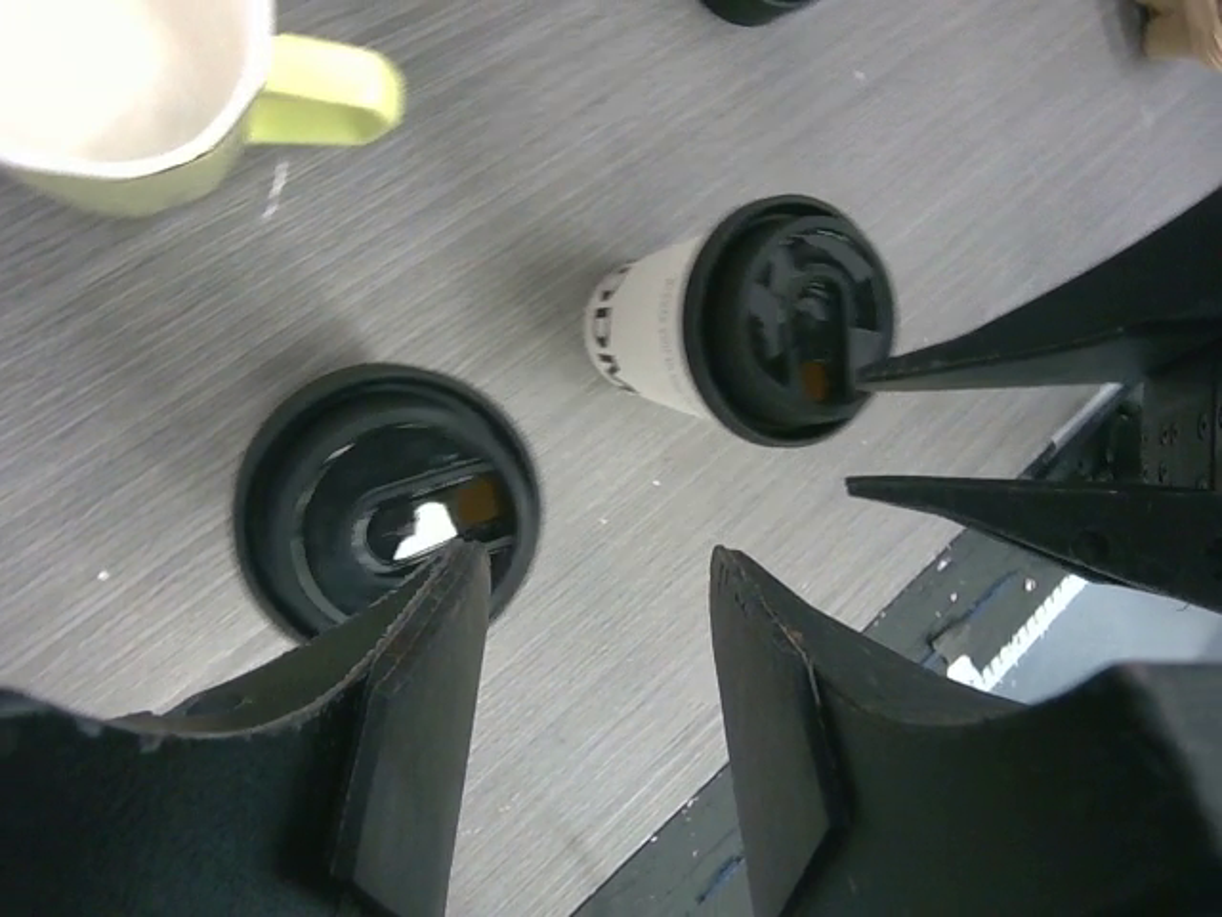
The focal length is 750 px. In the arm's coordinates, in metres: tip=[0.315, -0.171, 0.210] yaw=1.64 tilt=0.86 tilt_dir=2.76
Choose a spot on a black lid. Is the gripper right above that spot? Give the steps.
Black lid: at (384, 463)
Spot straight below the gripper: (481, 496)
Error right in the image ≈ -0.027 m
Error up in the image ≈ 0.012 m
Image right, in the arm's axes = (cos(yaw), sin(yaw)) = (cos(1.64), sin(1.64)) = (-0.069, 0.998)
Image up, in the arm's axes = (-sin(yaw), cos(yaw)) = (-0.998, -0.069)
Move = error right × image right + error up × image up = -0.027 × (-0.069, 0.998) + 0.012 × (-0.998, -0.069) = (-0.010, -0.028) m
New position = tip + move = (0.315, -0.171) + (-0.010, -0.028) = (0.305, -0.199) m
Distance to move = √((-0.010)² + (-0.028)²) = 0.030 m
Lined up (within 0.02 m)? 0.030 ≥ 0.02, so no
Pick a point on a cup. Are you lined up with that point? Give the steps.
Cup: at (745, 325)
Spot straight below the gripper: (481, 496)
Error right in the image ≈ 0.087 m
Error up in the image ≈ 0.050 m
Image right, in the arm's axes = (cos(yaw), sin(yaw)) = (cos(1.64), sin(1.64)) = (-0.069, 0.998)
Image up, in the arm's axes = (-sin(yaw), cos(yaw)) = (-0.998, -0.069)
Move = error right × image right + error up × image up = 0.087 × (-0.069, 0.998) + 0.050 × (-0.998, -0.069) = (-0.056, 0.083) m
New position = tip + move = (0.315, -0.171) + (-0.056, 0.083) = (0.259, -0.088) m
Distance to move = √((-0.056)² + 0.083²) = 0.100 m
Lined up (within 0.02 m)? 0.100 ≥ 0.02, so no
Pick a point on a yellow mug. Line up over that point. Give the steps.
Yellow mug: at (134, 106)
Spot straight below the gripper: (481, 496)
Error right in the image ≈ -0.087 m
Error up in the image ≈ 0.126 m
Image right, in the arm's axes = (cos(yaw), sin(yaw)) = (cos(1.64), sin(1.64)) = (-0.069, 0.998)
Image up, in the arm's axes = (-sin(yaw), cos(yaw)) = (-0.998, -0.069)
Move = error right × image right + error up × image up = -0.087 × (-0.069, 0.998) + 0.126 × (-0.998, -0.069) = (-0.120, -0.096) m
New position = tip + move = (0.315, -0.171) + (-0.120, -0.096) = (0.195, -0.267) m
Distance to move = √((-0.120)² + (-0.096)²) = 0.154 m
Lined up to begin with (within 0.02 m)? 0.154 ≥ 0.02, so no
